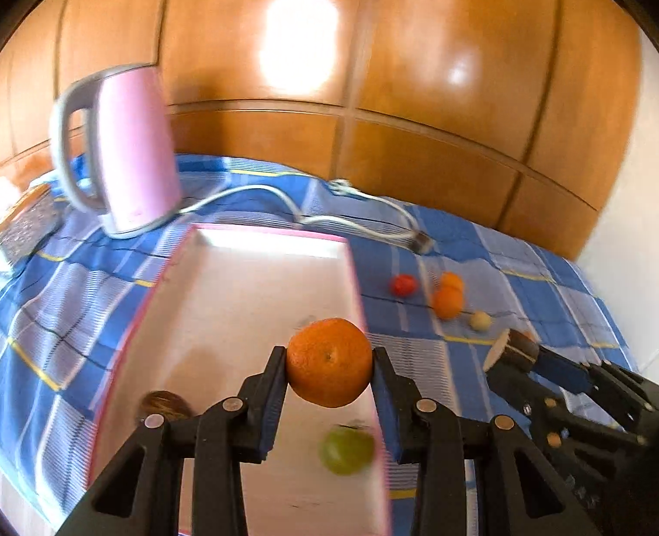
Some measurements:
does the green fruit at x=346, y=450 sit further than 0.09 m away from the lens
A: Yes
B: No
Answer: A
Is distance camera to the blue checked cloth at x=525, y=285 smaller than 0.7 m?
A: No
B: Yes
Answer: B
Estimate the distance from the camera to the brown round fruit at x=164, y=407.
A: 0.131 m
B: 0.278 m
C: 0.062 m
D: 0.029 m
Answer: A
i need the depth for the point at x=206, y=270
A: 0.270 m
B: 0.513 m
Answer: A
I want to know how far the pink kettle at x=127, y=151 is from the camera.
A: 0.448 m
B: 0.237 m
C: 0.126 m
D: 0.067 m
Answer: B
Does the point at x=306, y=256 or the pink-rimmed white tray at x=248, y=285 sit farther from the camera?
A: the pink-rimmed white tray at x=248, y=285
B: the point at x=306, y=256
Answer: B
Who's closer to the camera, the point at x=236, y=331 or the point at x=505, y=143?
A: the point at x=505, y=143
B: the point at x=236, y=331
Answer: B
